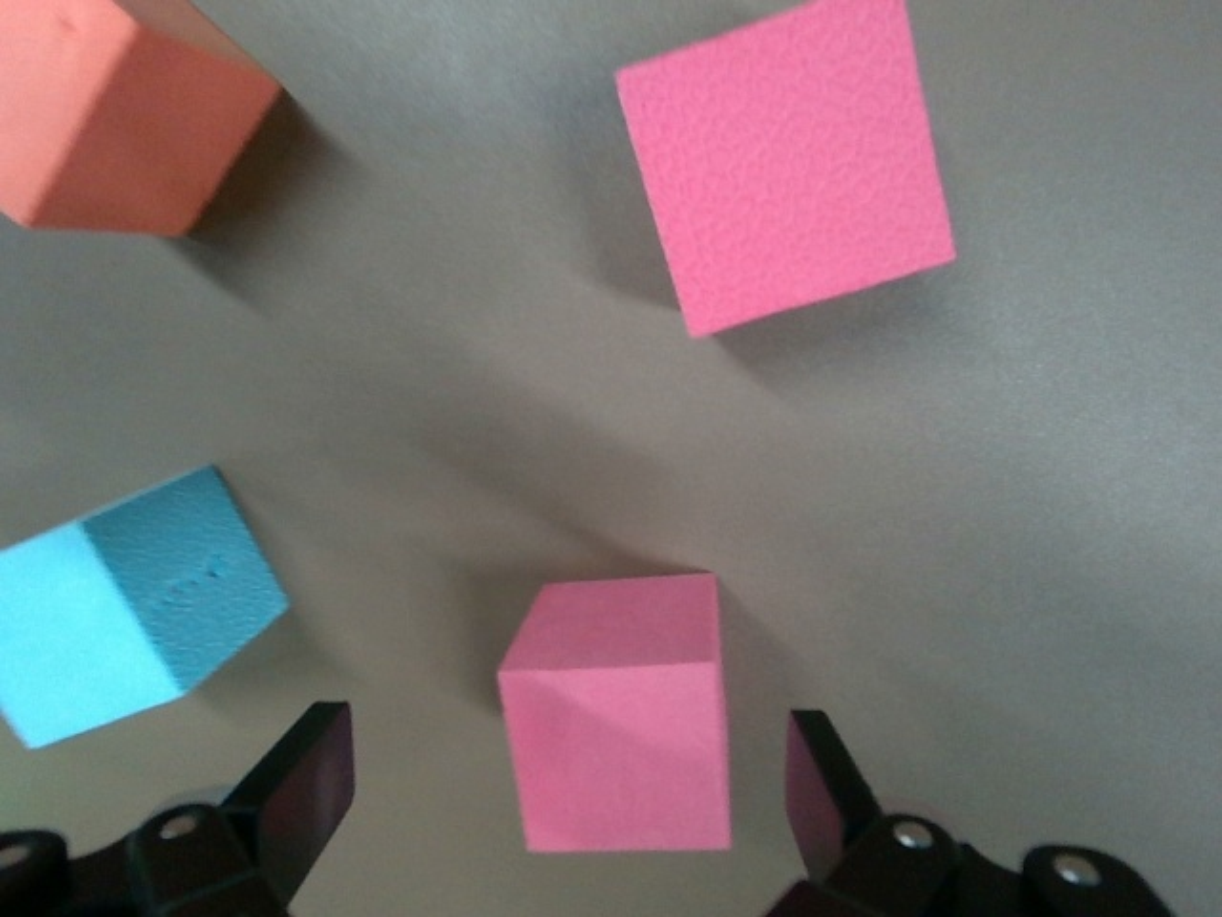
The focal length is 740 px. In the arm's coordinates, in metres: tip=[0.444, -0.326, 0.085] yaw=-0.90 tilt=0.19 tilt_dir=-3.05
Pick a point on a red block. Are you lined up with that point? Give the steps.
Red block: pixel (134, 104)
Where the gripper would land: (594, 658)
Error right in the picture ≈ -0.111 m
Error up in the picture ≈ 0.144 m
Picture right, in the arm's axes = (cos(yaw), sin(yaw)) = (cos(-0.90), sin(-0.90)) = (0.622, -0.783)
Picture up, in the arm's axes = (-sin(yaw), cos(yaw)) = (0.783, 0.622)
Move = error right × picture right + error up × picture up = -0.111 × (0.622, -0.783) + 0.144 × (0.783, 0.622) = (0.044, 0.176) m
New position = tip + move = (0.444, -0.326) + (0.044, 0.176) = (0.488, -0.150) m
Length of the move = √(0.044² + 0.176²) = 0.181 m
Lined up (within 0.02 m)? 0.181 ≥ 0.02, so no
